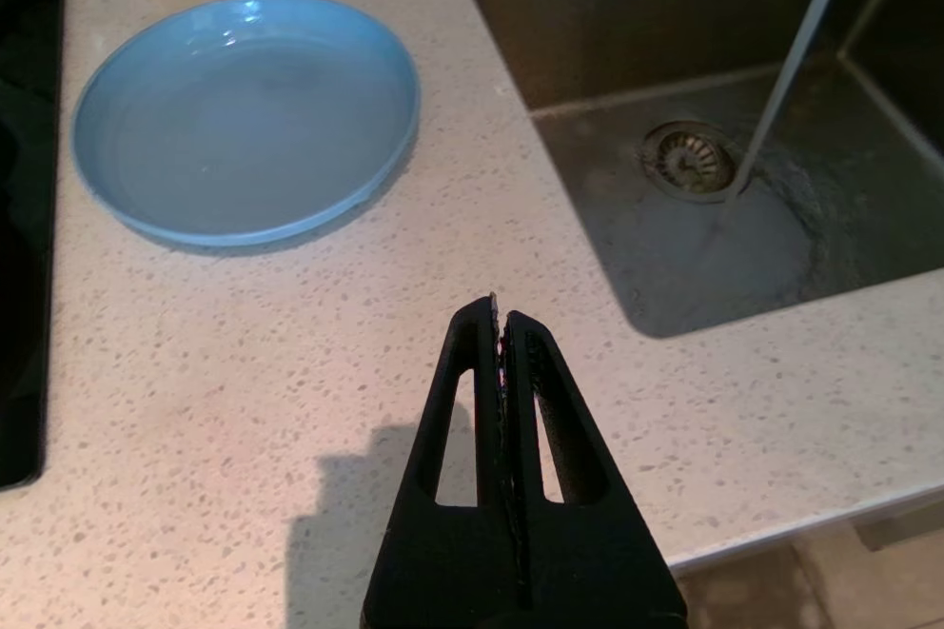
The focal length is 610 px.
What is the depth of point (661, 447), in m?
0.287
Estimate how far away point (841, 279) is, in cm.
57.1
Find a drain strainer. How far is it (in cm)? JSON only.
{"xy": [688, 152], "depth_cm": 65.0}
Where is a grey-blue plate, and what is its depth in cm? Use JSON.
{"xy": [245, 119], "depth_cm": 37.7}
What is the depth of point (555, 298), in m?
0.326
